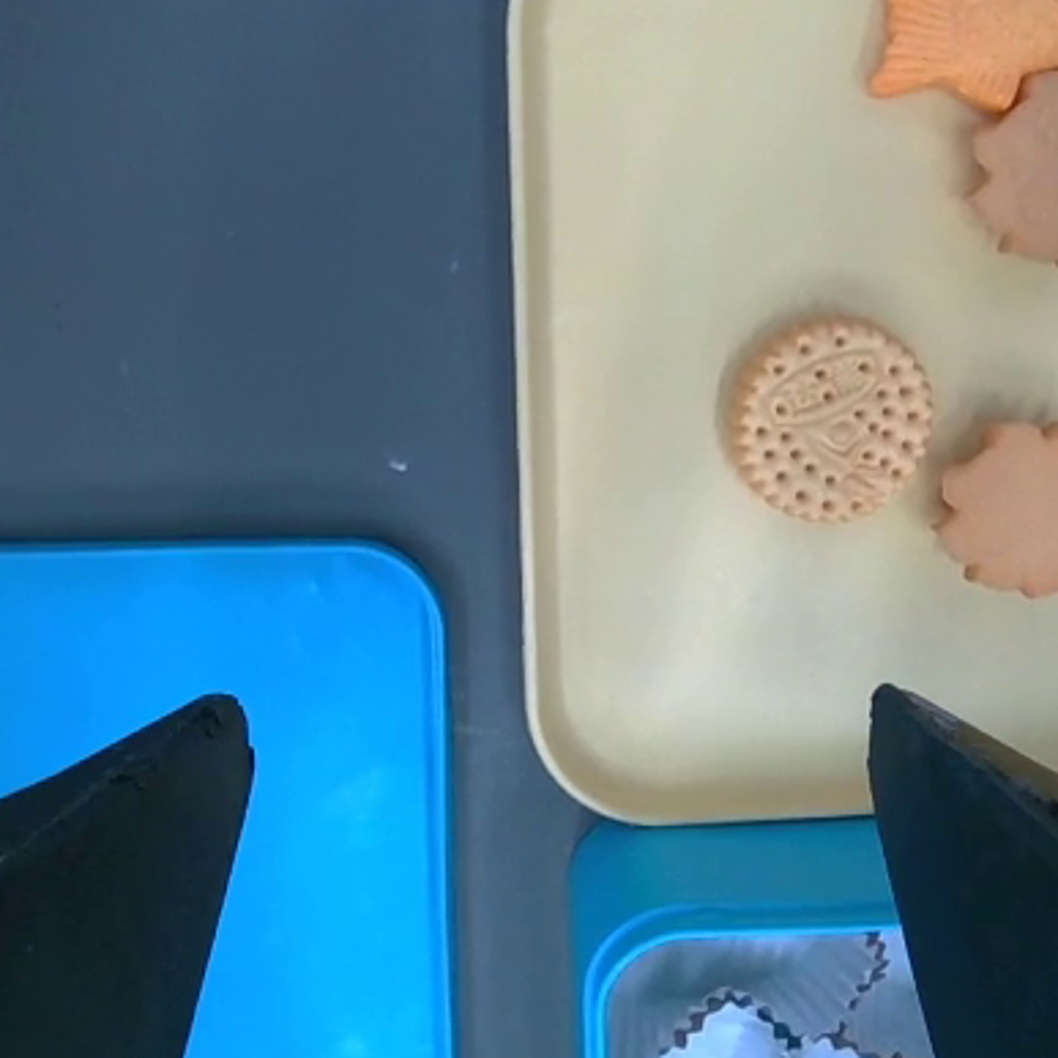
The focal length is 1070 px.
Sweeping your eyes across from the left edge, would the flower-shaped orange cookie at (1029, 498) be seen before or after the midpoint? Answer: after
From the camera's angle, does the flower-shaped orange cookie at (1029, 498) head right if it's pushed away from the round dotted orange cookie at (835, 403)? Answer: yes
If you stood in front of the camera facing into its lens, which hand would be on the side of the round dotted orange cookie at (835, 403): left or right? Answer: left
